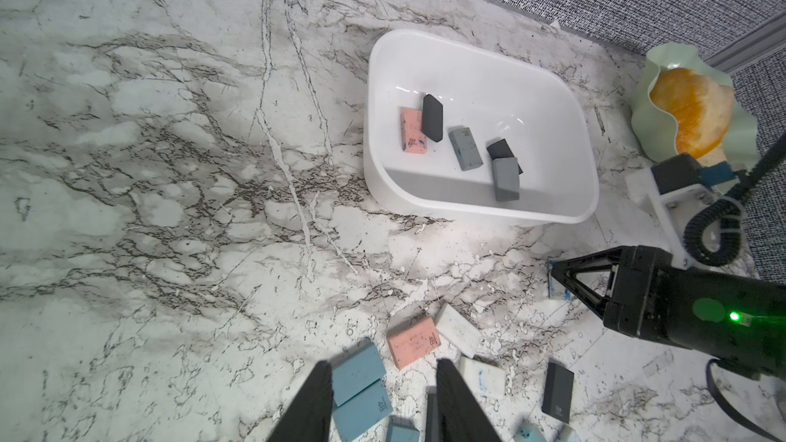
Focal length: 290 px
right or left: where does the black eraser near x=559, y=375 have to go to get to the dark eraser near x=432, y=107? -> left
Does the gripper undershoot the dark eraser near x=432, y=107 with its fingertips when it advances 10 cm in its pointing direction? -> yes
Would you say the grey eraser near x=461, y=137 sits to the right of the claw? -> yes
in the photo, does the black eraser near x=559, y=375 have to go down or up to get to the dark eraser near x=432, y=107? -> up
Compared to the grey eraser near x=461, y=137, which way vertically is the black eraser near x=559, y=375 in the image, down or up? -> down
